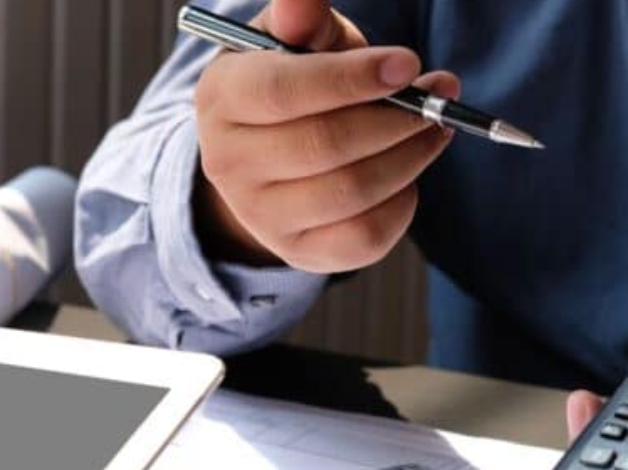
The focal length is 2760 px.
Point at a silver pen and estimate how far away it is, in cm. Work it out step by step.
Pixel: (400, 99)
Opposite edges: (180, 14), (541, 146)
Apparent size = sqrt((541 - 180)^2 + (146 - 14)^2) = 384 px
Physical size ≈ 14.1 cm
Depth = focal length * physical size / apparent size = 2760 * 14.1 / 384 = 101.3 cm
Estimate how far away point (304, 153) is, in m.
1.020
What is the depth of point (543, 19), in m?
1.325
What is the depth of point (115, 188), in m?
1.196
